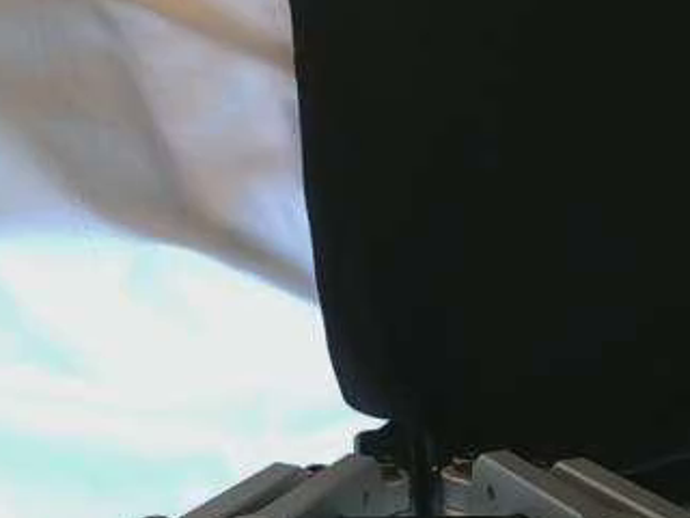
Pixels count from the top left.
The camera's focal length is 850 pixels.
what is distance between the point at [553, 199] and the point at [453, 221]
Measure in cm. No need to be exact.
4 cm
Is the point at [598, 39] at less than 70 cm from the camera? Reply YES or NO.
YES
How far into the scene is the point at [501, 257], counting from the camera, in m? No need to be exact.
0.31 m
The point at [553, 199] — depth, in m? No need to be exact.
0.32 m
